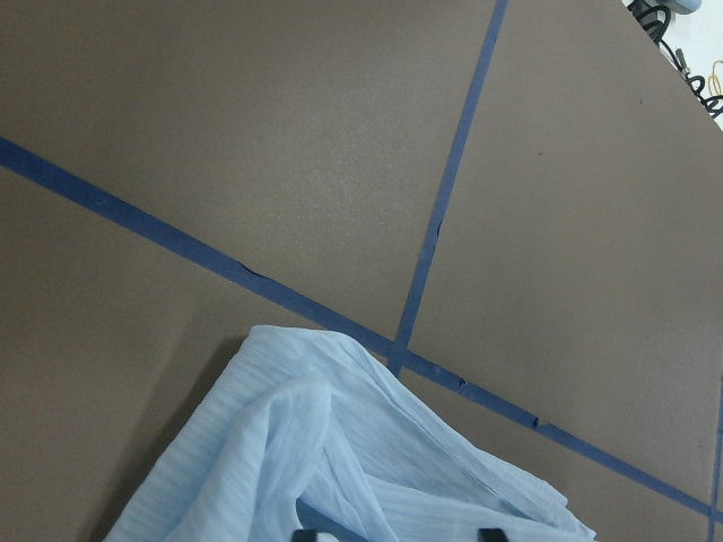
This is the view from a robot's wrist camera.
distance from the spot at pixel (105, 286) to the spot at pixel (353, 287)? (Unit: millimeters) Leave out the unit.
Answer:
120
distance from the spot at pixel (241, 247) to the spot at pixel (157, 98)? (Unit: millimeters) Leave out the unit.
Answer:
75
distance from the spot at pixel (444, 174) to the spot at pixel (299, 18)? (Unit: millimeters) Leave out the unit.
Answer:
122
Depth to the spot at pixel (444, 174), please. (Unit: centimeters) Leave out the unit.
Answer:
32.8
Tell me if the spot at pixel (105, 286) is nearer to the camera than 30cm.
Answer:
Yes.
